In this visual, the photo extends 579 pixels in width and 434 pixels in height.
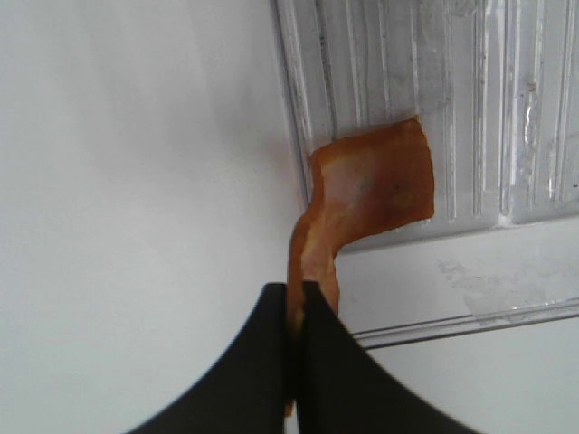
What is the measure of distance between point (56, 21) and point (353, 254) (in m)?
0.143

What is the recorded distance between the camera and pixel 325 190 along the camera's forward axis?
6.83 inches

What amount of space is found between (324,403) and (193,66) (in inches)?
5.10

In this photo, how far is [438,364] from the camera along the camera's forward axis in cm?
22.0

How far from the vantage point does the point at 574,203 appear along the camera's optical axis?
0.190 metres

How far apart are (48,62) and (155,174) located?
53mm

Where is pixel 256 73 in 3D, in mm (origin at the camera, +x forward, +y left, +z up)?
(164, 11, 45)

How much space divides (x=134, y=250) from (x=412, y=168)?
11.9cm

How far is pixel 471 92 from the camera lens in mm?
170

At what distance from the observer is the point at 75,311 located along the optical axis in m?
0.200

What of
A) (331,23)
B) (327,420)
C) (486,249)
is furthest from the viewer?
(486,249)

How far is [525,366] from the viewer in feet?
0.730

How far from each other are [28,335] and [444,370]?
0.643 ft

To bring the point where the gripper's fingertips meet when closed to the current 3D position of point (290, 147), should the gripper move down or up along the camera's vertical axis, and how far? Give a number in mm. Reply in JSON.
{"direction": "up", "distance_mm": 51}

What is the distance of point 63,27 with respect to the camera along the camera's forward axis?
0.155 metres

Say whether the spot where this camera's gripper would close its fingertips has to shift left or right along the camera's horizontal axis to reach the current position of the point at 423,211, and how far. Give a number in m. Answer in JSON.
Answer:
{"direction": "right", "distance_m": 0.055}

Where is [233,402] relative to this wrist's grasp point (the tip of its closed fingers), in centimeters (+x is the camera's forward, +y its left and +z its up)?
(-5.4, 0.8, 0.1)

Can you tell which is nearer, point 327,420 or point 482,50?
point 327,420

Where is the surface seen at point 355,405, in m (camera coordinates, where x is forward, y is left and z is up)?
(0.066, -0.010, -0.030)

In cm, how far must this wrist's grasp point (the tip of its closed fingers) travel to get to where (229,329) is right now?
9.5

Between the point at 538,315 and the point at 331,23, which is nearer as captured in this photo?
the point at 331,23

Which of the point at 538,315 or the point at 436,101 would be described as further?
the point at 538,315

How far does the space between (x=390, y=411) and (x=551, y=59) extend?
0.154 metres

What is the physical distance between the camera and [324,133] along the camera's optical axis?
0.569 feet

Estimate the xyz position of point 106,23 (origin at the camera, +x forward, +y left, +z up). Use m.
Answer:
(0.155, 0.062, 0.060)

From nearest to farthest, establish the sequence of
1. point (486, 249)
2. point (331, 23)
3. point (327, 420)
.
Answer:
point (327, 420), point (331, 23), point (486, 249)

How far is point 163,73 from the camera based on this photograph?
162mm
